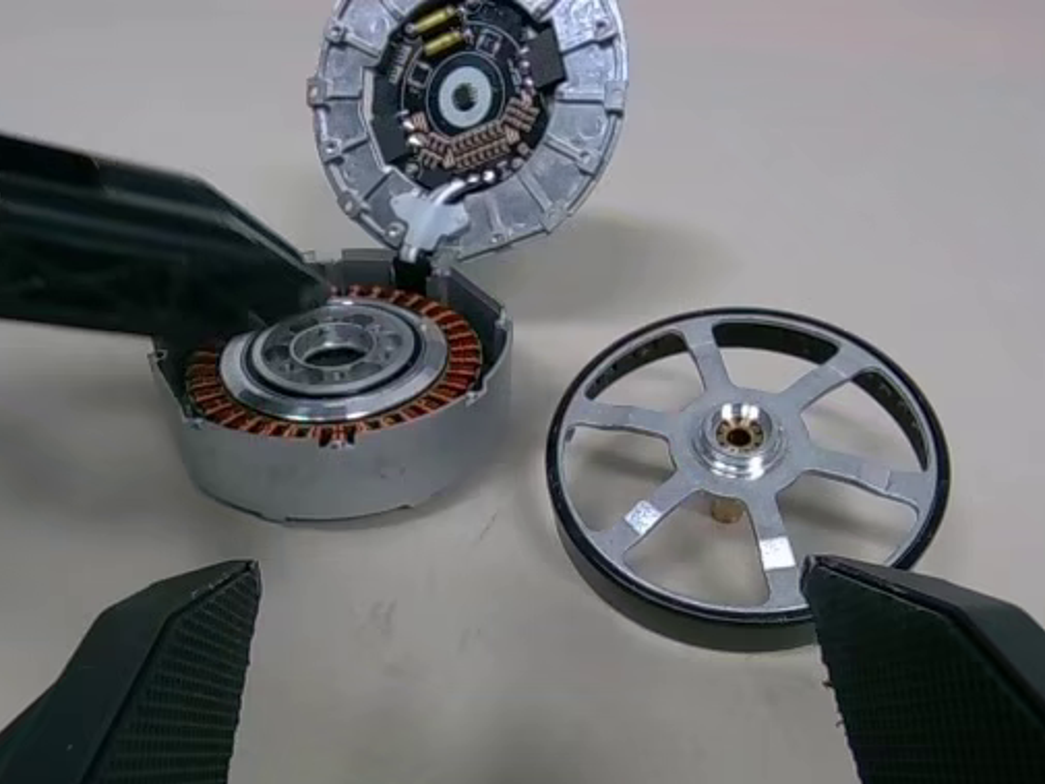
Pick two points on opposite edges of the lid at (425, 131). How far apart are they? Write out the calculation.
Actual size ~ 9.0 cm
Opposite edges: (315, 131), (619, 131)
Apparent size = 619 - 315 = 304 px
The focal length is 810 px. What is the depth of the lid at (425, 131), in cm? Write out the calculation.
Depth = focal length * actual size / apparent size = 810 * 9.0 / 304 = 24.0 cm
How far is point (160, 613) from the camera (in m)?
0.08
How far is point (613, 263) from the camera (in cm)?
28.5
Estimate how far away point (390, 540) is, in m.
0.19
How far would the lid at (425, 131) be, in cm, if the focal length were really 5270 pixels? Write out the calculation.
Depth = focal length * actual size / apparent size = 5270 * 9.0 / 304 = 156.0 cm
